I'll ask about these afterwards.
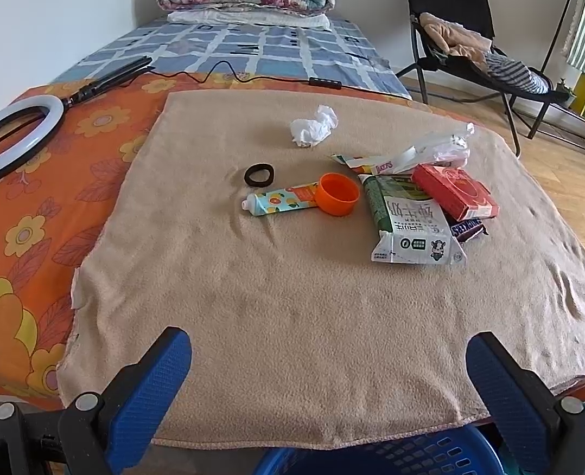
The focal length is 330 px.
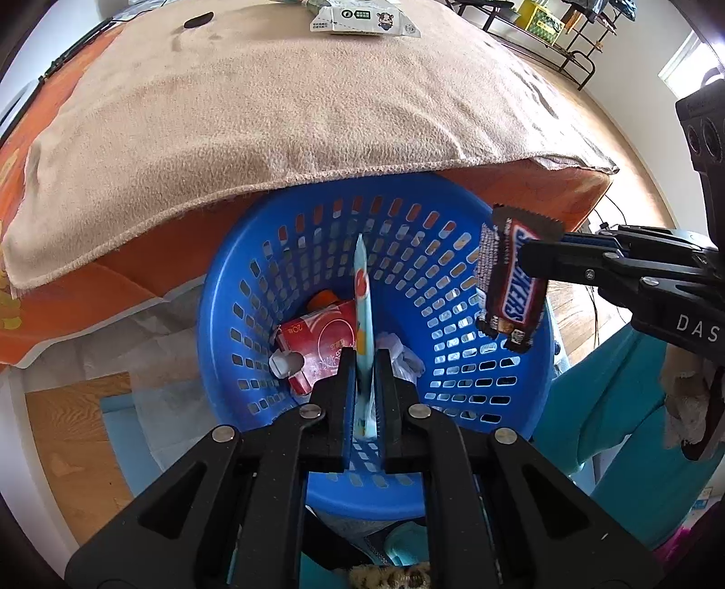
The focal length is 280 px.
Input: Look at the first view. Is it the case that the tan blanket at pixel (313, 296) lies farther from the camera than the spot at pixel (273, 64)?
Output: no
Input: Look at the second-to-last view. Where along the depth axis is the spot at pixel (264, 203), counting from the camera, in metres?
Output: 0.348 meters
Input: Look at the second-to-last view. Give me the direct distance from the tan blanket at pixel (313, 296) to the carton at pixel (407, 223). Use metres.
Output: 0.120 meters
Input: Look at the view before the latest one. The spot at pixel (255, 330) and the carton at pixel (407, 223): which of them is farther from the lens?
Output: the carton at pixel (407, 223)
